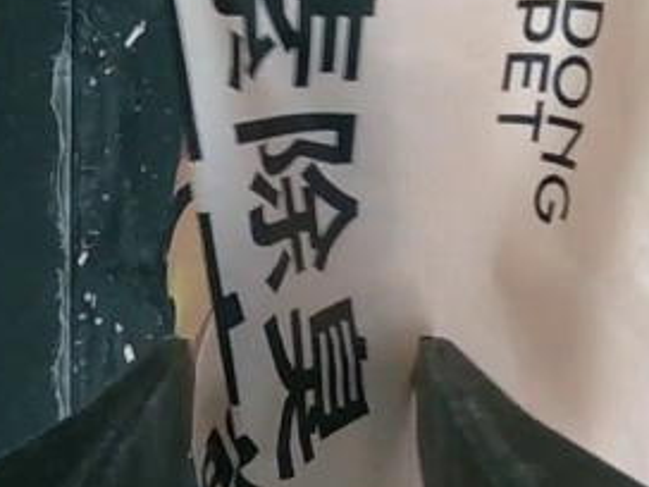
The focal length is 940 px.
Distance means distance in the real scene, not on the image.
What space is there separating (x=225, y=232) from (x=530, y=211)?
0.048m

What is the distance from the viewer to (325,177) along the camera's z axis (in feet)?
0.421

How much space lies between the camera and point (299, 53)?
4.81 inches

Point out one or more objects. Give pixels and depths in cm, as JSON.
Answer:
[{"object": "bag", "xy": [502, 87], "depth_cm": 13.5}]

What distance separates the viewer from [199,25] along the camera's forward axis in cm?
11.5

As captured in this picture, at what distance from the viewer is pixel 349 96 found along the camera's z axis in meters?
0.127

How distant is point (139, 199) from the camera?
0.996 ft

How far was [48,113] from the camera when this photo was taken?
0.303m

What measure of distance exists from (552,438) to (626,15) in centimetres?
6.6

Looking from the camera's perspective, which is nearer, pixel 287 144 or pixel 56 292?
pixel 287 144

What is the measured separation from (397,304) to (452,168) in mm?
21

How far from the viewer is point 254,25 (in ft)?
0.389

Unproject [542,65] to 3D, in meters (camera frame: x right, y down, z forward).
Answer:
(0.032, -0.026, 0.136)

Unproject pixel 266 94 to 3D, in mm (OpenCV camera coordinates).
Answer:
(-8, -19, 121)

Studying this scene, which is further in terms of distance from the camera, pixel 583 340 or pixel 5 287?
pixel 5 287

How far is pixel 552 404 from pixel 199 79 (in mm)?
74

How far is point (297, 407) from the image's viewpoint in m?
0.132

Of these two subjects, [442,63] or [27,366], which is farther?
[27,366]
